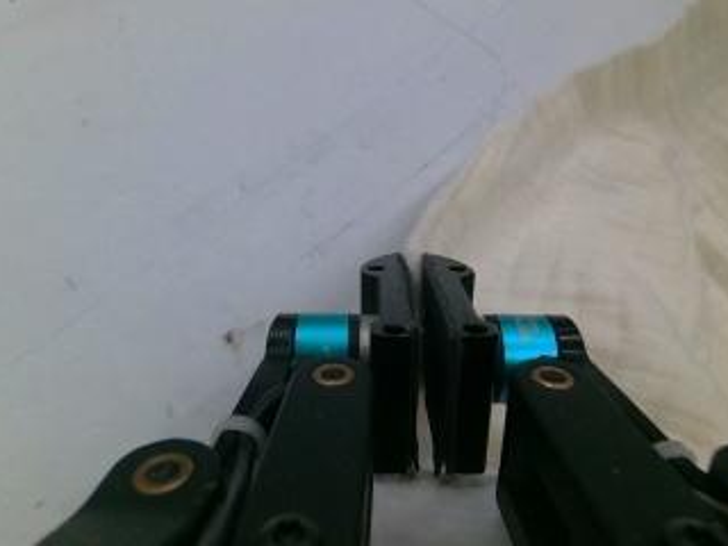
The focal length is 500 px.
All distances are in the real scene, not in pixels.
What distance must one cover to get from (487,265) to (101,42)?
190 millimetres

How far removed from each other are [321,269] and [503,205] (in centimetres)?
6.8

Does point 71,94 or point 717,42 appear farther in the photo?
point 717,42

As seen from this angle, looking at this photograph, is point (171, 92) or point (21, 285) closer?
point (21, 285)

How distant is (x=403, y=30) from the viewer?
0.734ft

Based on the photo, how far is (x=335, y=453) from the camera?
0.06 meters

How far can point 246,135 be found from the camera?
0.19m

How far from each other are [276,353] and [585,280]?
0.12 metres

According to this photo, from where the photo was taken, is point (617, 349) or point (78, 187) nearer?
point (617, 349)

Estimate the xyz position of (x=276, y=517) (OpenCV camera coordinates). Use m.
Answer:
(-0.009, 0.024, 0.048)

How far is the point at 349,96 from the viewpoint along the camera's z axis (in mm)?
204

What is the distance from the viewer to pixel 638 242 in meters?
0.17

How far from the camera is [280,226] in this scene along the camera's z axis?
0.17m

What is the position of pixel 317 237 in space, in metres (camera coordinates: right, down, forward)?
(-0.016, -0.012, 0.172)

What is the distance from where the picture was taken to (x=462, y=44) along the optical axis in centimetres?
22.1

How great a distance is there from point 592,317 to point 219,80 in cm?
16.9

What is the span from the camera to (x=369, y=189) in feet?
0.60

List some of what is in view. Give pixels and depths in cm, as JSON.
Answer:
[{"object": "cloth", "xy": [676, 205], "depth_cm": 18.2}]
